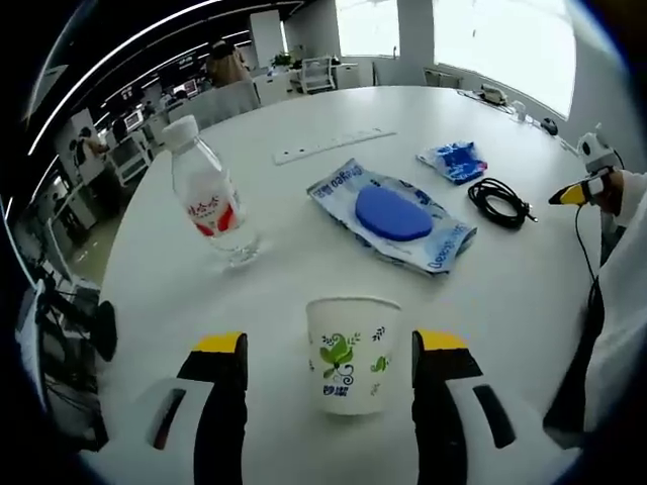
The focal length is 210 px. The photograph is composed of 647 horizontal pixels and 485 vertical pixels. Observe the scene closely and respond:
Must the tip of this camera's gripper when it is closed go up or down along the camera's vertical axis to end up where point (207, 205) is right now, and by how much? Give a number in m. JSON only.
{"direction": "up", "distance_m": 0.081}

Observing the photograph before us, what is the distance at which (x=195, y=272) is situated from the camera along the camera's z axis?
0.241 m

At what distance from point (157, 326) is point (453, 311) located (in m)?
0.349

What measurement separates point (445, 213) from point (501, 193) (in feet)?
0.507

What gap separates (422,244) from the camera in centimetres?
23.0

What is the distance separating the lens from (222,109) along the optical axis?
0.765m

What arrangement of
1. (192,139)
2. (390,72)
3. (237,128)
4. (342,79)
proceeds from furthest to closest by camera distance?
(342,79) → (390,72) → (237,128) → (192,139)

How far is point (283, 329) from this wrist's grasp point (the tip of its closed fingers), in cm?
8.6

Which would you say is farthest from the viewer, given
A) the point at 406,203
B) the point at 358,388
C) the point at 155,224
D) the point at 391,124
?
the point at 391,124

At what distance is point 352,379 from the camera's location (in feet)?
0.360

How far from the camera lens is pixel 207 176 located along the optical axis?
15.4cm

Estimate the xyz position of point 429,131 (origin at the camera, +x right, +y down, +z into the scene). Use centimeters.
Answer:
(25.5, -27.9, 45.6)

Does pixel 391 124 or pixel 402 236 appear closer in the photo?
pixel 402 236

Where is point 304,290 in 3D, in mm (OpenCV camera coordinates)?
(-26, 52, 216)

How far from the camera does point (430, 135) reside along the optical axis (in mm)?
440

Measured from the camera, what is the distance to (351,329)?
12.6 centimetres

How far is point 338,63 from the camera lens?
7.921ft

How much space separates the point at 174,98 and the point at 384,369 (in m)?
3.228

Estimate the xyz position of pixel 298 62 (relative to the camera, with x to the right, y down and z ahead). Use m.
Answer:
(-0.473, -2.686, 2.365)

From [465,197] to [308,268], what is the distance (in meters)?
0.265

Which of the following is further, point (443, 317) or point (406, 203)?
point (406, 203)

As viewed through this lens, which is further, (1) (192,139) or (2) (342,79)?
(2) (342,79)

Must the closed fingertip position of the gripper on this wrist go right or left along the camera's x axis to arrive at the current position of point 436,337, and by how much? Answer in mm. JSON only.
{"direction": "right", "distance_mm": 57}

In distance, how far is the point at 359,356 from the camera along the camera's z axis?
118mm

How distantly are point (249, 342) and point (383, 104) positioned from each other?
783 millimetres

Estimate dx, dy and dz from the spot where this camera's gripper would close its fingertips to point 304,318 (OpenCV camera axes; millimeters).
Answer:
(-22, 26, 72)

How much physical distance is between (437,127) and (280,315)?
1.926 feet
